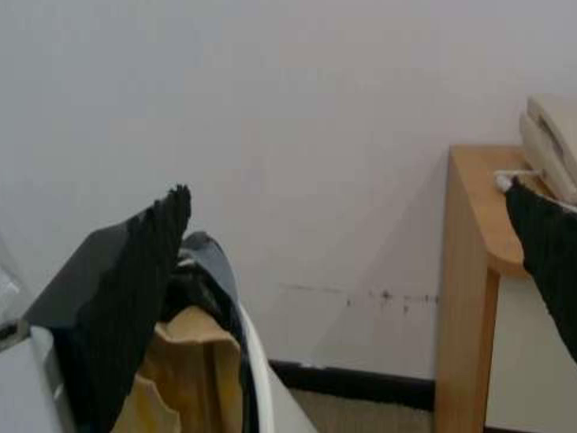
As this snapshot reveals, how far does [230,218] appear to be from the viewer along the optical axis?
32.17 inches

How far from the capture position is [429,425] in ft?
2.621

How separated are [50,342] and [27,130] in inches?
38.60

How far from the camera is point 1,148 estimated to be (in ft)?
2.997

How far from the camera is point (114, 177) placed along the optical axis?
859mm

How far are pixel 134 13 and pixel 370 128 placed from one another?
471 mm

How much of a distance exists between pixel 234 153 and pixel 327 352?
0.381m

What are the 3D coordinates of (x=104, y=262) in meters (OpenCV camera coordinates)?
(-0.039, 0.007, 0.085)

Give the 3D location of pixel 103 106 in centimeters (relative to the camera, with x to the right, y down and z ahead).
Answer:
(-37.8, -17.1, 81.6)

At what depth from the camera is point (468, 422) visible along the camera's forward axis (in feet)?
1.505

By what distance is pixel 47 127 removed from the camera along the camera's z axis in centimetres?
86.6

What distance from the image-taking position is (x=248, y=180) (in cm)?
78.1

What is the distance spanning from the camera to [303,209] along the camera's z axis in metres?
0.770

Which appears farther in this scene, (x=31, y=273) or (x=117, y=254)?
(x=31, y=273)

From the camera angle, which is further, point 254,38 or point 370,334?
point 370,334

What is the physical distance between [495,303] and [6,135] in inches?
39.57

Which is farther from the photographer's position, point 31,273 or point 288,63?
point 31,273

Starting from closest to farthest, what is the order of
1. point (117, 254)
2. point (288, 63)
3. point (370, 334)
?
1. point (117, 254)
2. point (288, 63)
3. point (370, 334)

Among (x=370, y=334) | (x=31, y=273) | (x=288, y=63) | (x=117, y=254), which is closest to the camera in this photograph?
(x=117, y=254)

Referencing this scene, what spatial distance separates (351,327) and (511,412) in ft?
1.373

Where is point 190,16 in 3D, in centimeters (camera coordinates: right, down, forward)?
(-17.8, -27.4, 71.3)

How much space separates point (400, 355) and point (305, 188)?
338 millimetres

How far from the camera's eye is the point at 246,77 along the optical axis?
71.9 cm
